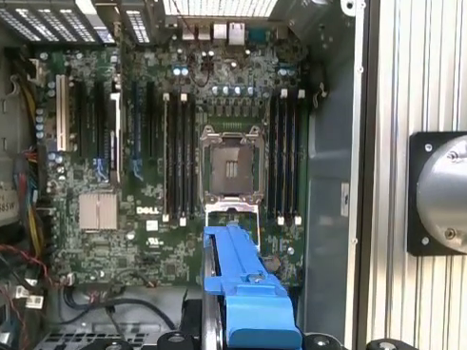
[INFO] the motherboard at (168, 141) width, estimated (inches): 13
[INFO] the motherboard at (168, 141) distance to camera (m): 0.45
